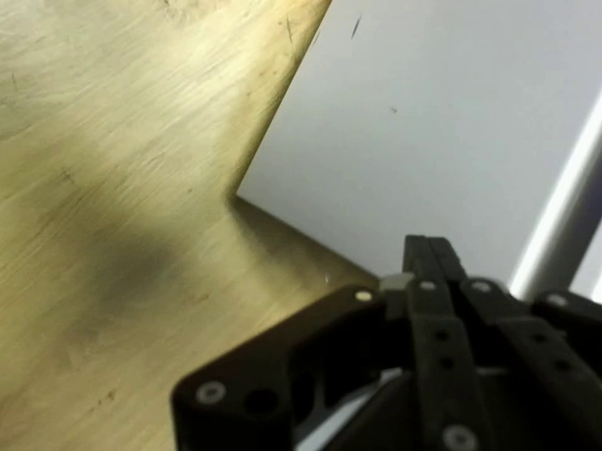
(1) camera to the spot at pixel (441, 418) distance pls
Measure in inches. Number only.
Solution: 2.8
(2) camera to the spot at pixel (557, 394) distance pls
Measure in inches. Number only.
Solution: 3.0
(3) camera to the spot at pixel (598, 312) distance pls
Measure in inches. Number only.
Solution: 4.3
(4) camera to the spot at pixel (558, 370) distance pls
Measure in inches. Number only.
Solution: 3.3
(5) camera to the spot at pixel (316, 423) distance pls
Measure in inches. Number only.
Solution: 4.2
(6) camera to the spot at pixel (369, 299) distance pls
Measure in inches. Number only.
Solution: 4.7
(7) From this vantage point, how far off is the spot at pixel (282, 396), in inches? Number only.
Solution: 3.5
